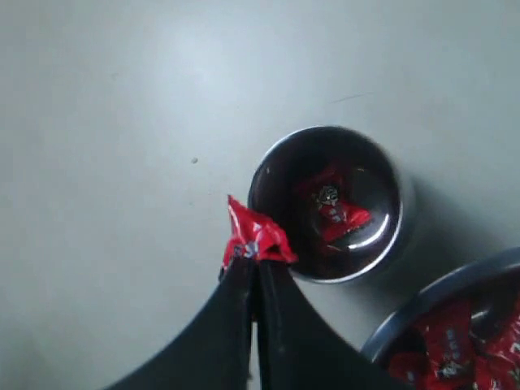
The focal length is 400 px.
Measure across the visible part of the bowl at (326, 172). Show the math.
True span ≈ 6.7 cm
Edges: (290, 134), (380, 268)
Span in pixels = √((380 - 290)² + (268 - 134)²) = 161 px
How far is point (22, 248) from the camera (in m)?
0.34
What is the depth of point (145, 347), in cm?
28.2
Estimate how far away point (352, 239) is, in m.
0.22
